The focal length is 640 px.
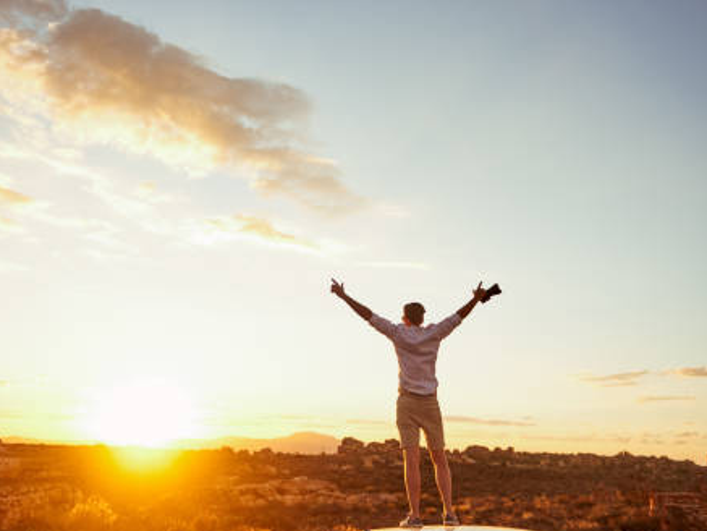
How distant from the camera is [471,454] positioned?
7664cm

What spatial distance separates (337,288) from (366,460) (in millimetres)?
58018

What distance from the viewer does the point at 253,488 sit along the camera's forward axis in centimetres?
3733

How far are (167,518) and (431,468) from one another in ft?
130

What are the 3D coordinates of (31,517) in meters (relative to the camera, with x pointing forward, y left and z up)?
(17.98, 9.06, -7.10)

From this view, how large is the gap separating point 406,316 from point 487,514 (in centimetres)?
2528

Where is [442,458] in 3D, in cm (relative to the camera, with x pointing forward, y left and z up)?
(797, -109, -238)

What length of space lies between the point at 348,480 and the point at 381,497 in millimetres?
11070

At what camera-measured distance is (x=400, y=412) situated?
8024 mm

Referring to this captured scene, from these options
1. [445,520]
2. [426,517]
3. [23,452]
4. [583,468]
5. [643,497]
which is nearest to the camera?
[445,520]

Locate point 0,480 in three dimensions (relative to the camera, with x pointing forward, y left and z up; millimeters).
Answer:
(38723, 21422, -13076)

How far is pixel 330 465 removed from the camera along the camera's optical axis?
6000cm

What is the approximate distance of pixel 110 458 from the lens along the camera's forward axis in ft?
192

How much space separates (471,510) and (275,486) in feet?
42.6

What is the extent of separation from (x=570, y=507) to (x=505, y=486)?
15.4m

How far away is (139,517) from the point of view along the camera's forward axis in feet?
59.6

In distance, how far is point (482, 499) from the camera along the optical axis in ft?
123

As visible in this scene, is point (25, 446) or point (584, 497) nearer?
point (584, 497)

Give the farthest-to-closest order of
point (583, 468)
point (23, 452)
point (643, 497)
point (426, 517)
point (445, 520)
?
point (583, 468) > point (23, 452) > point (643, 497) > point (426, 517) > point (445, 520)

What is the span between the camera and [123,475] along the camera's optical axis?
149 feet

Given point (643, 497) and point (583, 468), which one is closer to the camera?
point (643, 497)

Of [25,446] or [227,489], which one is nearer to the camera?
[227,489]

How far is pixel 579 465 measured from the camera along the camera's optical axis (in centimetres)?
7447
